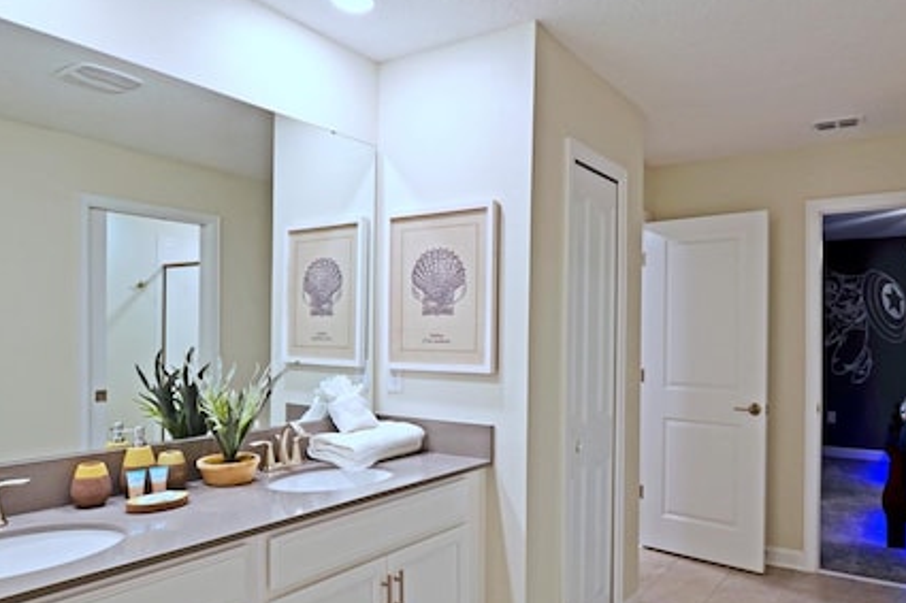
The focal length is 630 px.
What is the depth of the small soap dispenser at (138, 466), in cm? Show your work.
Endpoints: (145, 432), (126, 494)
Physical size ≈ 18.5 cm
Size in pixels = sqrt((145 - 126)^2 + (494 - 432)^2) = 65 px
Depth = focal length * physical size / size in pixels = 630 * 18.5 / 65 = 179.3 cm
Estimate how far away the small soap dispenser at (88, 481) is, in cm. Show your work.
Endpoints: (91, 459), (91, 508)
Physical size ≈ 12.9 cm
Size in pixels = 508 - 459 = 49 px
Depth = focal length * physical size / size in pixels = 630 * 12.9 / 49 = 165.9 cm
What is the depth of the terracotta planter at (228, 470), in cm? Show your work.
Endpoints: (196, 467), (260, 462)
Physical size ≈ 19.6 cm
Size in pixels = sqrt((260 - 196)^2 + (467 - 462)^2) = 64 px
Depth = focal length * physical size / size in pixels = 630 * 19.6 / 64 = 192.9 cm
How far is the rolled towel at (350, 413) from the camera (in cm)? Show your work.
Endpoints: (328, 413), (374, 414)
Physical size ≈ 17.3 cm
Size in pixels = sqrt((374 - 328)^2 + (414 - 413)^2) = 46 px
Depth = focal length * physical size / size in pixels = 630 * 17.3 / 46 = 236.9 cm
